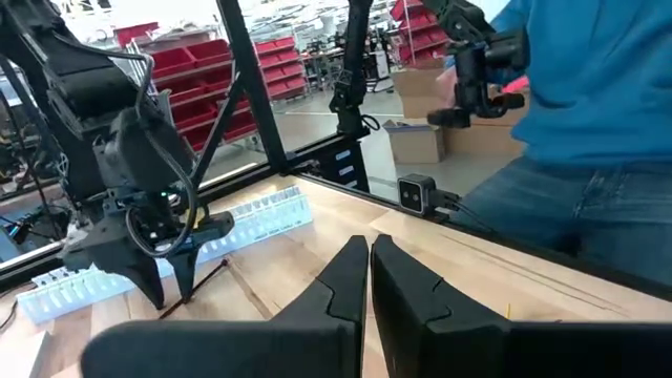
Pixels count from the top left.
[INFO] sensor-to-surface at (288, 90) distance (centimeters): 397.9
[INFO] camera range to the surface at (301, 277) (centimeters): 40.3
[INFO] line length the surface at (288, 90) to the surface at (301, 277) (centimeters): 383.8
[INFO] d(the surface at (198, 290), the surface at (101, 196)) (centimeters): 30.6
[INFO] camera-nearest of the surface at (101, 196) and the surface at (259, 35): surface at (101, 196)
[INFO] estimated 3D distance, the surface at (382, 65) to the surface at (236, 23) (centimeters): 460.1
